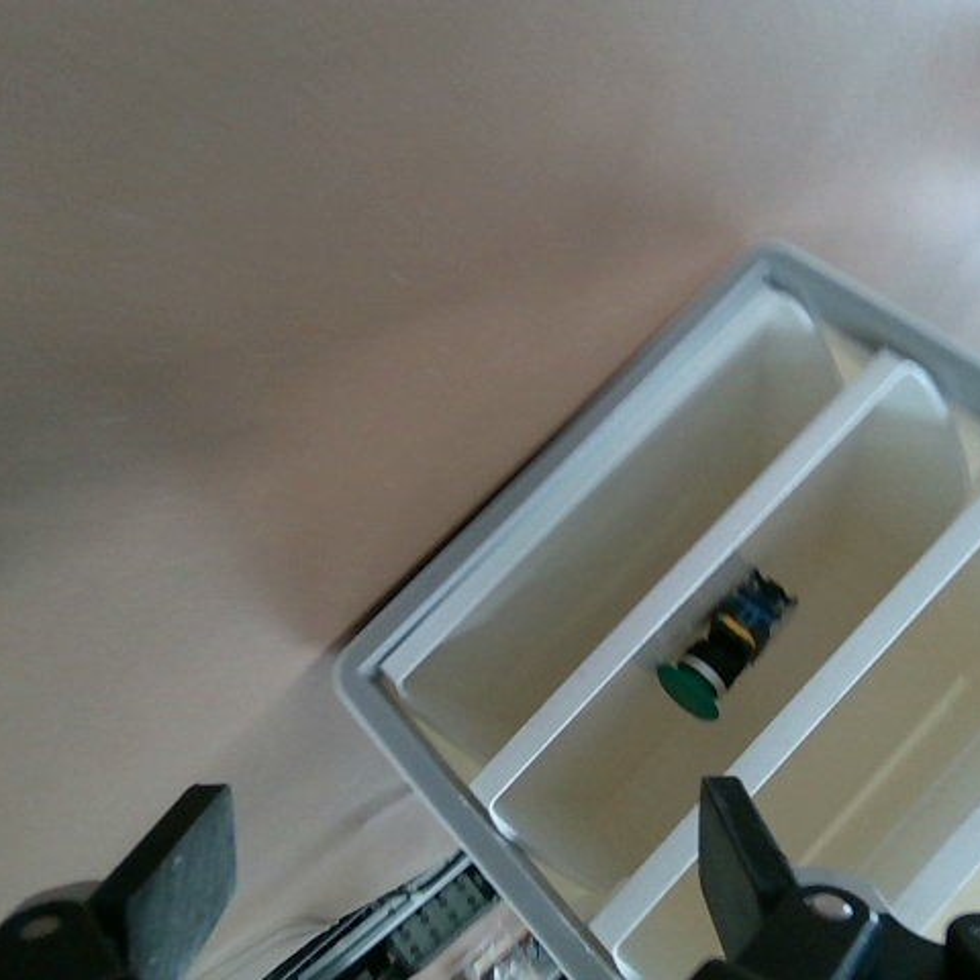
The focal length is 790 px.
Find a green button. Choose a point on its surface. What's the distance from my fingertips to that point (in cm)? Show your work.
Where the fingertips would meet: at (471, 798), depth ≈ 16.4 cm
Green button: at (719, 658), depth ≈ 39.3 cm
Forward = object depth − fingertip depth = 39.3 − 16.4 = 22.9 cm
Right of the fingertips ≈ 10.9 cm
Down from the fingertips ≈ 1.7 cm
Distance = √(forward² + right² + down²) = √(22.9² + 10.9² + 1.7²) = 25.4 cm
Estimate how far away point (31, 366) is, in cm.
17.6
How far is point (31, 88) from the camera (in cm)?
14.2
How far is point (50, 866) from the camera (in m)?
0.316
